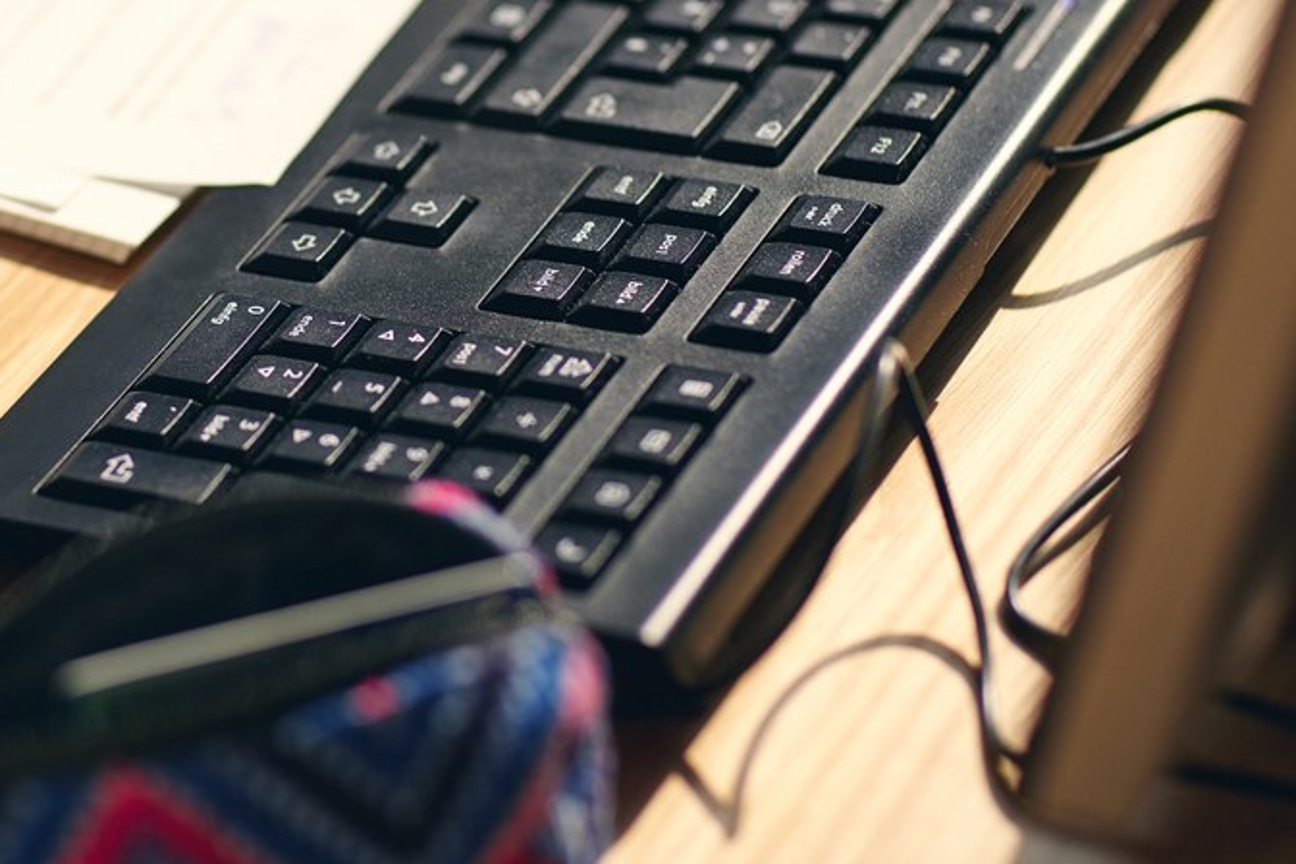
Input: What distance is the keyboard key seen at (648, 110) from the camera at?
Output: 66.0 centimetres
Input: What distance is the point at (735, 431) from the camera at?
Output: 57.1 centimetres
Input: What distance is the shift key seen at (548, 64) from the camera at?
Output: 68.6 centimetres
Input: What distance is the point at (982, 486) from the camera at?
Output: 59.2 centimetres
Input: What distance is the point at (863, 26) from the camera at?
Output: 66.6 centimetres
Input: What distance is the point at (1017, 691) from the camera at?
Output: 55.5 centimetres
